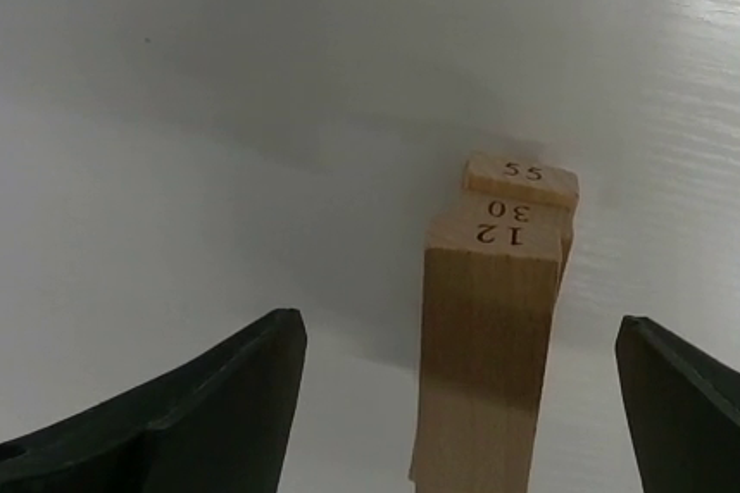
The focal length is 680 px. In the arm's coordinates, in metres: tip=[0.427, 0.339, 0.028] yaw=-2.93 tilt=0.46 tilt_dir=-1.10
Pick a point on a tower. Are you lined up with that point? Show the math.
Tower: at (490, 359)
Where the gripper would land: (455, 327)
Error right in the image ≈ 0.010 m
Error up in the image ≈ 0.002 m
Image right, in the arm's axes = (cos(yaw), sin(yaw)) = (cos(-2.93), sin(-2.93)) = (-0.978, -0.210)
Image up, in the arm's axes = (-sin(yaw), cos(yaw)) = (0.210, -0.978)
Move = error right × image right + error up × image up = 0.010 × (-0.978, -0.210) + 0.002 × (0.210, -0.978) = (-0.009, -0.004) m
New position = tip + move = (0.427, 0.339) + (-0.009, -0.004) = (0.418, 0.335) m
Distance to move = √((-0.009)² + (-0.004)²) = 0.010 m
Lined up (within 0.02 m)? 0.010 < 0.02, so yes
